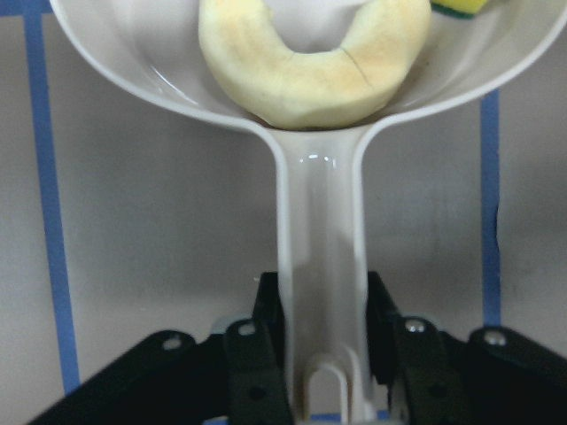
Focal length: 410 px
Give the 3D distance separating the spot at x=368, y=245 and the spot at x=382, y=351.
110 mm.
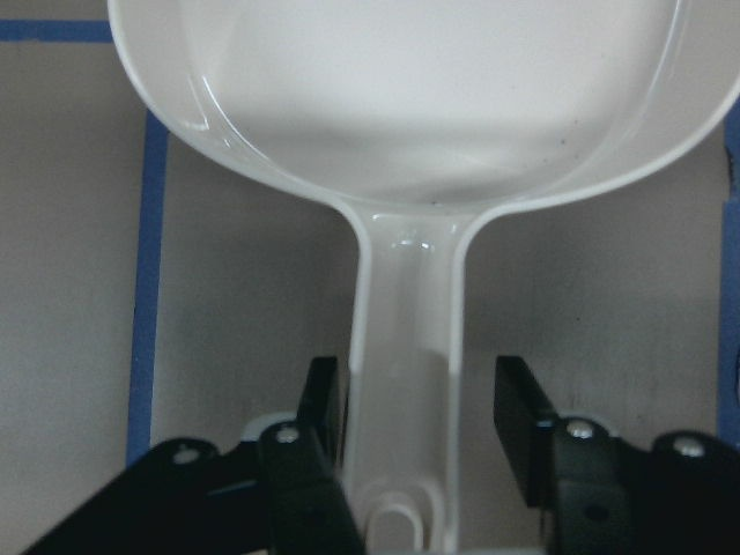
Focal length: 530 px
Give the 3D distance separating the spot at x=60, y=274 and the spot at x=641, y=30.
255 mm.
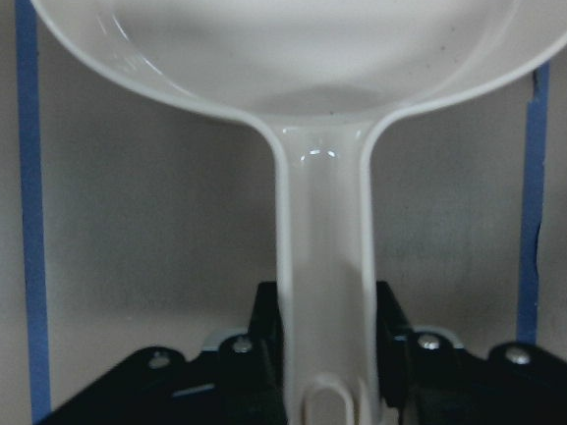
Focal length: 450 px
Give the 3D distance separating the spot at x=459, y=290 and the spot at x=81, y=393.
176 mm.
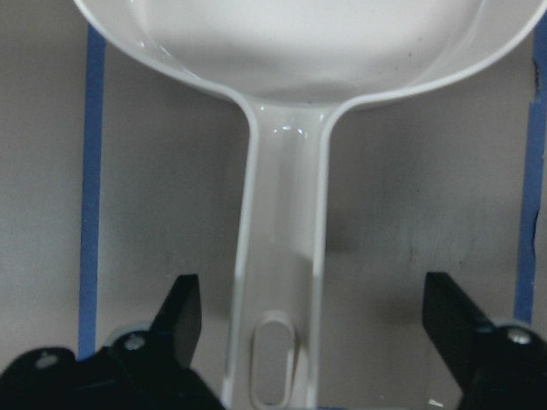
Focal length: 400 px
Give the 3D distance separating the spot at x=12, y=117 and the spot at x=200, y=284.
143 mm.
